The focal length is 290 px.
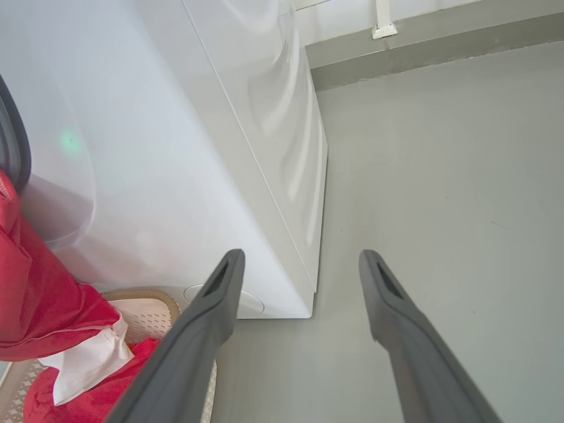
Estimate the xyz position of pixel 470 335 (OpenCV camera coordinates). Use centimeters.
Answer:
(21.5, 14.2, 32.1)

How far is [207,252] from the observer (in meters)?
0.286

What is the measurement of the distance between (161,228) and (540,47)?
95.9 centimetres

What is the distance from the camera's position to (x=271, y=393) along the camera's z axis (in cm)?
35.2

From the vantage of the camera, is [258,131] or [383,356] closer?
[258,131]

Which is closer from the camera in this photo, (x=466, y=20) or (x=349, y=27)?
(x=466, y=20)

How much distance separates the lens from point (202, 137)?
189mm

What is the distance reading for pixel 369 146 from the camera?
2.042 ft

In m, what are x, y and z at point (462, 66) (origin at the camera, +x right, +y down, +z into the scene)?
(0.469, -0.377, 0.725)

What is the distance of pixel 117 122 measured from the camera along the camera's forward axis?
7.40 inches

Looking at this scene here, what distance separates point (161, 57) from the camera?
156 mm

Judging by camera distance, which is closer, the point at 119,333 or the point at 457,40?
the point at 119,333

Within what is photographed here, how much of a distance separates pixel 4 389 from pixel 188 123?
44.8cm

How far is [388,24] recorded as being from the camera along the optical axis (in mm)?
809

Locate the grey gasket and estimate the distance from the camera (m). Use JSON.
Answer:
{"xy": [4, 136], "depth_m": 0.233}

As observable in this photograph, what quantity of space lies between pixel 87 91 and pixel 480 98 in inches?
28.51

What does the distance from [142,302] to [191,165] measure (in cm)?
24.2

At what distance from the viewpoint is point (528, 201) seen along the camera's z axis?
408 mm
